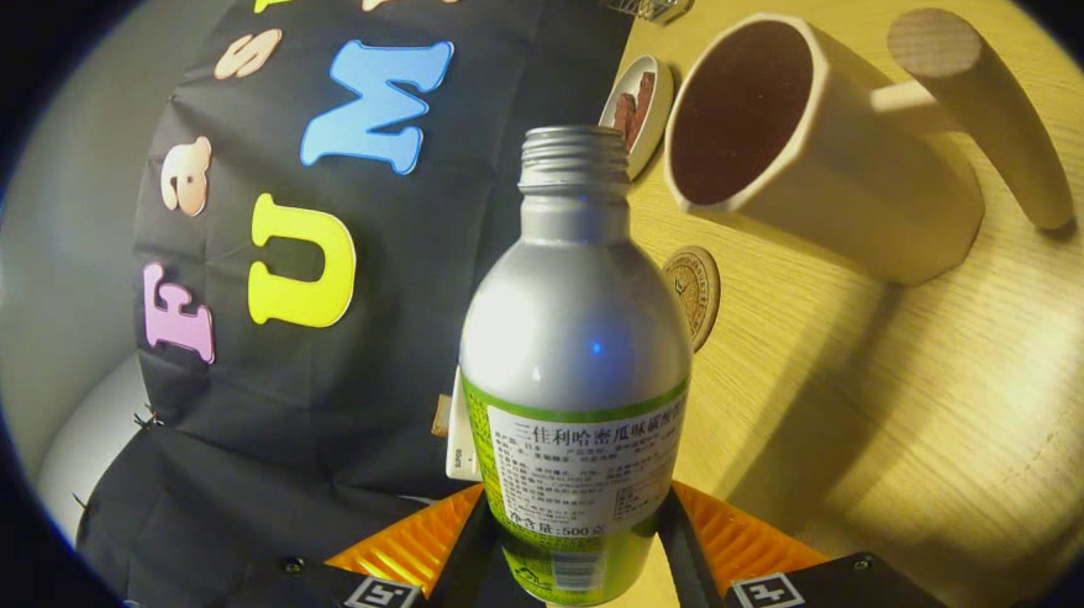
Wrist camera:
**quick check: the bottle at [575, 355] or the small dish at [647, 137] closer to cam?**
The bottle is nearer.

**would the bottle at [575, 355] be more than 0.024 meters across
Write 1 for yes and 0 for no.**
1

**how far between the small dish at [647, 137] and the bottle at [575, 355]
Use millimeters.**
About 408 millimeters, straight-line.

